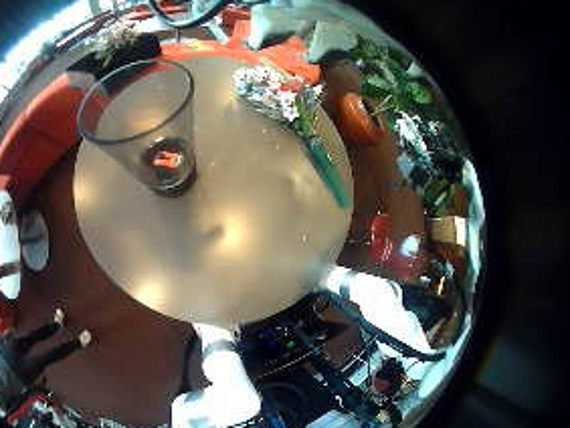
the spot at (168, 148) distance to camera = 0.112 m
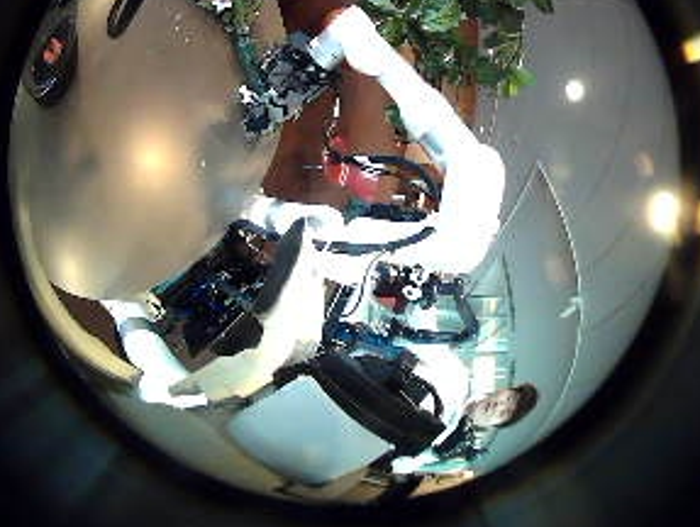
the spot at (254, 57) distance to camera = 0.198 m
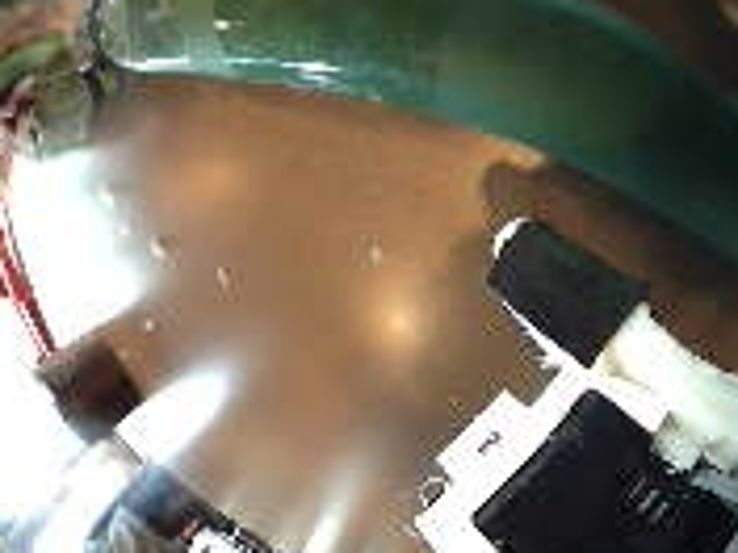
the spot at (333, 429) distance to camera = 0.171 m
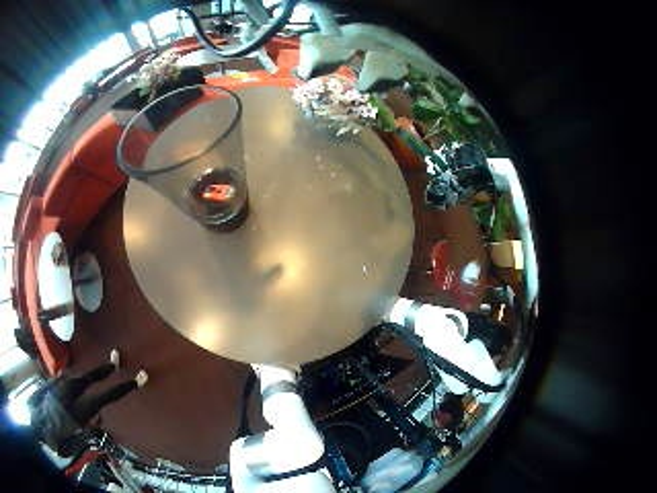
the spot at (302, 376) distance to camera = 0.472 m
